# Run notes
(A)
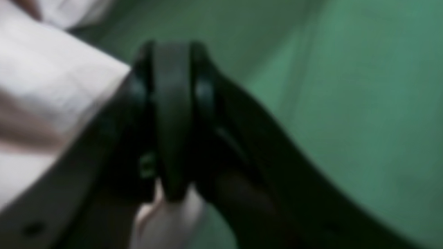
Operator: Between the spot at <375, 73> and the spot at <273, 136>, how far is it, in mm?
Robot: Around 178 millimeters.
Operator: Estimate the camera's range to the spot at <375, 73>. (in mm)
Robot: Around 237 millimeters.
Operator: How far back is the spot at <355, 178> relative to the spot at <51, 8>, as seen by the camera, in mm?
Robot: Around 65 millimeters.
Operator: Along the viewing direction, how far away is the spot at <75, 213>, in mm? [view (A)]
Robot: Around 61 millimeters.
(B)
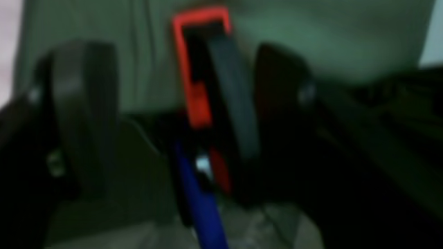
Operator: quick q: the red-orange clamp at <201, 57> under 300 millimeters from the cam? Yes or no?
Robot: Yes.
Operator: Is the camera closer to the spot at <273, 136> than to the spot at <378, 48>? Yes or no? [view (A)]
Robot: Yes.
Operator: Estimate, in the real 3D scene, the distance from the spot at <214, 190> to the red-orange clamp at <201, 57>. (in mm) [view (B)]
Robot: Around 101 millimeters.
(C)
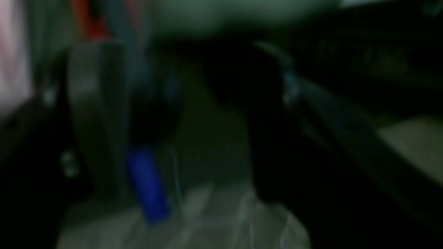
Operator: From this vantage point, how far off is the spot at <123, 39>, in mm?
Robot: Around 148 millimeters.
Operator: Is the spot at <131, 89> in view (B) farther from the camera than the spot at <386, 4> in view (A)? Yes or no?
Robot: No.
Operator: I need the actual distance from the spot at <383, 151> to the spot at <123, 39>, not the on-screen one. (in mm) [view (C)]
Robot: Around 109 millimeters.
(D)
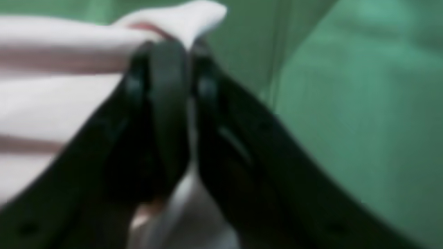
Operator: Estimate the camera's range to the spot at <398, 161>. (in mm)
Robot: Around 290 millimeters.
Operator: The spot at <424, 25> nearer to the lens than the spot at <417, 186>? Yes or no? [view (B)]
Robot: No.
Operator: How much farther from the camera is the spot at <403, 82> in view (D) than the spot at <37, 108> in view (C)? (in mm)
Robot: 223 millimeters.
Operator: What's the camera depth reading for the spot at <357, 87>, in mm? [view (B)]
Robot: Around 230 millimeters.
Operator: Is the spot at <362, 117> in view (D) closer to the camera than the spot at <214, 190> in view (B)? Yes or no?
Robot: No.
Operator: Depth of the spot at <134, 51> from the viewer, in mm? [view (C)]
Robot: Around 148 millimeters.
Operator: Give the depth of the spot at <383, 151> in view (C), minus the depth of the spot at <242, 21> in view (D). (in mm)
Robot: -205 millimeters.
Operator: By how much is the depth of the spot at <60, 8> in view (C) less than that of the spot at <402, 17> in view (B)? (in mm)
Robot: 60 millimeters.
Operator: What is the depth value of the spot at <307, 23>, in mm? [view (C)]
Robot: Around 221 millimeters.
